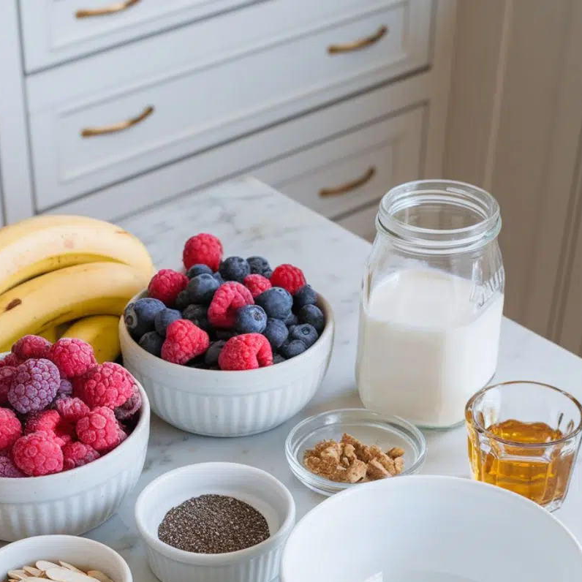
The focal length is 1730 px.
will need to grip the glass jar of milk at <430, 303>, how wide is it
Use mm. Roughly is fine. about 85 mm
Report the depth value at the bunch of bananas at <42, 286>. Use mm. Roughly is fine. about 1081 mm
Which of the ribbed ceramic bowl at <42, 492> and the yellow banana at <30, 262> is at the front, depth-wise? the ribbed ceramic bowl
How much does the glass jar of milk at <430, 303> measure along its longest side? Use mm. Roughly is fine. about 147 mm
